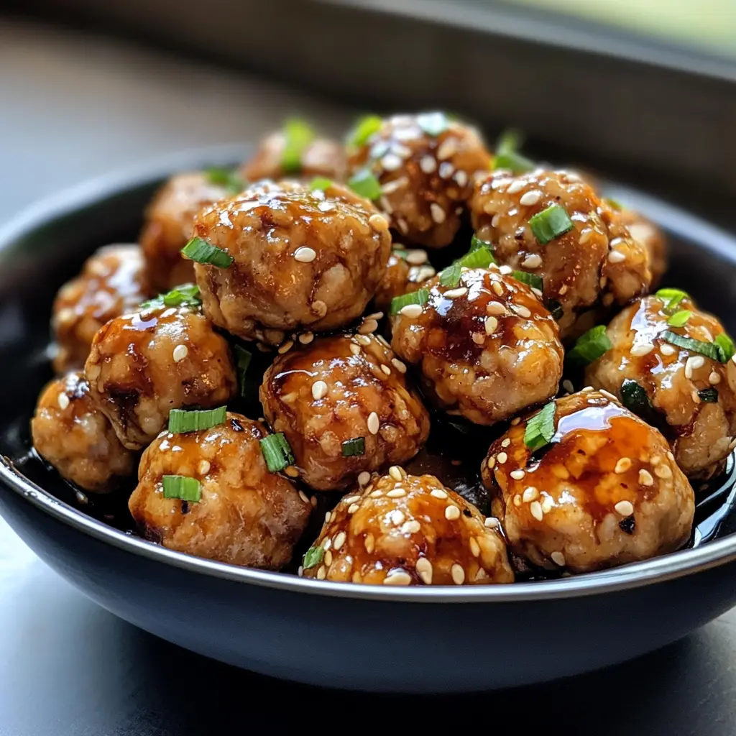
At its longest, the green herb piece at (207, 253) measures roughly 1.0 cm.
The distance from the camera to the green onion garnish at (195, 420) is 28.8 cm.
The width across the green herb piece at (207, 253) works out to 0.4 cm.
